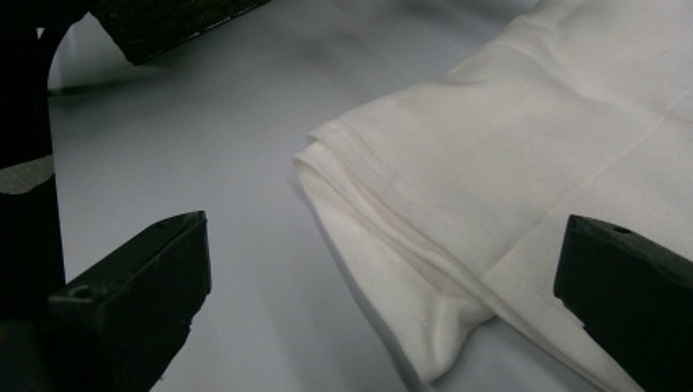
Checking the surface at x=288, y=35 against the surface at x=74, y=169, the one with less depth is the surface at x=74, y=169.
Along the camera's viewing axis, the surface at x=200, y=177 is 20 cm out.
The surface at x=72, y=175 is at a depth of 23 cm.
As for the surface at x=58, y=126 and the surface at x=460, y=257, the farther away is the surface at x=58, y=126.
The distance from the surface at x=288, y=35 to the surface at x=460, y=257 is 22 cm.
The range from the camera to the surface at x=208, y=20 is 29 cm.
